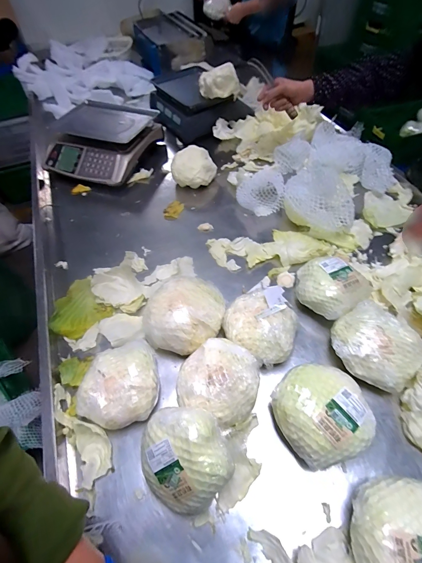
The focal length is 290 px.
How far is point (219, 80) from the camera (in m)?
0.991
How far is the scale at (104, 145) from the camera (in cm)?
108.1
